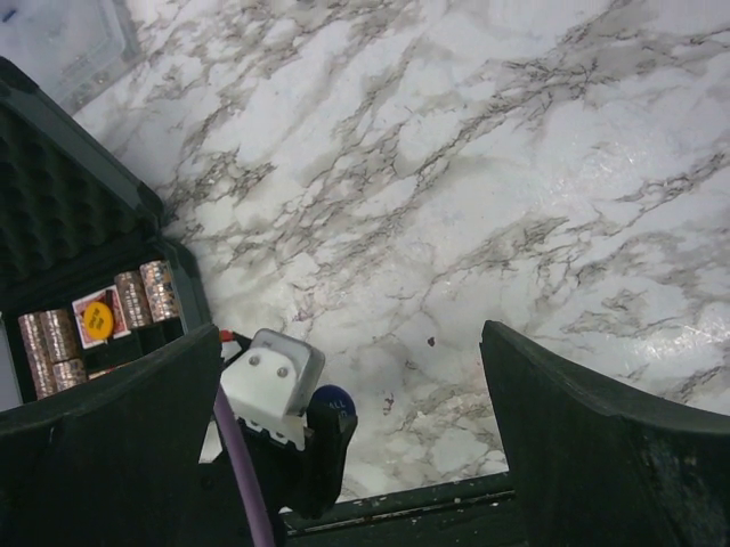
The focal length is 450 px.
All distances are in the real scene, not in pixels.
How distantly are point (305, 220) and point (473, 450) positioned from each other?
295 millimetres

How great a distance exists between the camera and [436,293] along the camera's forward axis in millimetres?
443

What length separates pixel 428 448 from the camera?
1.490ft

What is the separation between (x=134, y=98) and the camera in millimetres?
575

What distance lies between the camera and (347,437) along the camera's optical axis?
374mm

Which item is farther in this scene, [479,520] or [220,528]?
[479,520]

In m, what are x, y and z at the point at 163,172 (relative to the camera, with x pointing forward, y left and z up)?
(0.562, 0.259, 0.132)

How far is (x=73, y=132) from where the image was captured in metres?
0.432

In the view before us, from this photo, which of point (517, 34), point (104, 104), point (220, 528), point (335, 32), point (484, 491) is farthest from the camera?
point (104, 104)

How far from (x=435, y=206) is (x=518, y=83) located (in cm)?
13.4

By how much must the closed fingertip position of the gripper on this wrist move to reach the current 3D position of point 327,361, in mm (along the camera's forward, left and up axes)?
(341, 39, -74)

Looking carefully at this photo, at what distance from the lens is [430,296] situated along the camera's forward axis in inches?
17.54

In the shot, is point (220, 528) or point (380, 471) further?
point (380, 471)

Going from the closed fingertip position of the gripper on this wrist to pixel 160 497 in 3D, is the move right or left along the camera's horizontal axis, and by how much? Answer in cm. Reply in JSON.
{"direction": "left", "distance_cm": 4.3}

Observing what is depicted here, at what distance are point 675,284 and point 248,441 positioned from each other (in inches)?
14.16

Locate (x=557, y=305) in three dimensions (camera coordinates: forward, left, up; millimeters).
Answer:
(403, -171, -27)

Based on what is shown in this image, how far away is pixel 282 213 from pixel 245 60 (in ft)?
0.602

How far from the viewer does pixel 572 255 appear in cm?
39.7

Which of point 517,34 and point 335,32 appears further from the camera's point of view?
point 335,32

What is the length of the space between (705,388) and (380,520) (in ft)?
1.105

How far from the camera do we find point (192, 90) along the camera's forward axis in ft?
1.774

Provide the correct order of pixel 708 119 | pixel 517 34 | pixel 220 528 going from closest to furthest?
pixel 220 528, pixel 708 119, pixel 517 34

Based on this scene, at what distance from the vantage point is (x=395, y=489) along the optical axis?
1.539 feet

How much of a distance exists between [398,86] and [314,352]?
305 millimetres

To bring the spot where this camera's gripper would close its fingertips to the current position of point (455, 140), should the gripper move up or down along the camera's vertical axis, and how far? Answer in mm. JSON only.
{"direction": "up", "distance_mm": 150}

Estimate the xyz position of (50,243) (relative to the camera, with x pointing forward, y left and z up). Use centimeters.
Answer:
(54.1, 38.9, 4.1)

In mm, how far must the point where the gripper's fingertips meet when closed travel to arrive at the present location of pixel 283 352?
123
